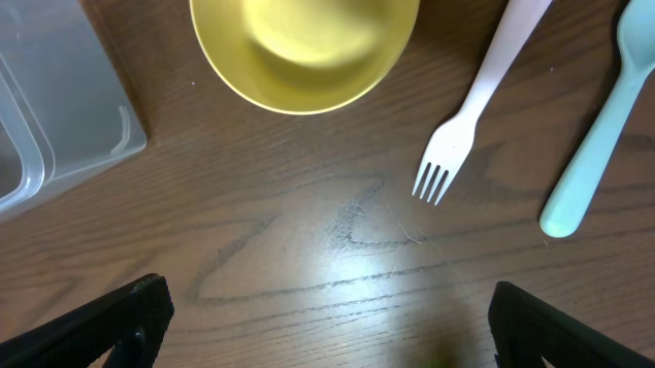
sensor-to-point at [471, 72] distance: 0.205 meters
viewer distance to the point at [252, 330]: 0.278 meters
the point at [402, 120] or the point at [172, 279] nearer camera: the point at [402, 120]
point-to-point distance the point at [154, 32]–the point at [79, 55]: 0.049 meters
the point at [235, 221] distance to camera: 0.255 meters
